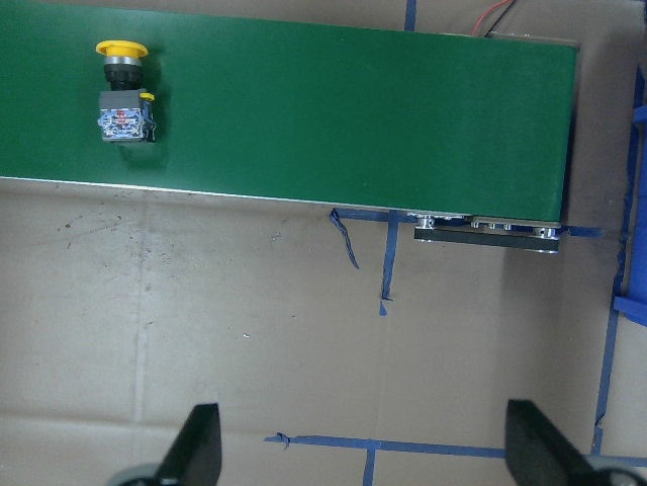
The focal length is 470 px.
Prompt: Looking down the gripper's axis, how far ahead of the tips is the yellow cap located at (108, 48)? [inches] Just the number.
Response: 9.7

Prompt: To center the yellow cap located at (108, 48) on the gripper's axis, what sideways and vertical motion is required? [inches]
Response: left by 7.5, up by 7.5

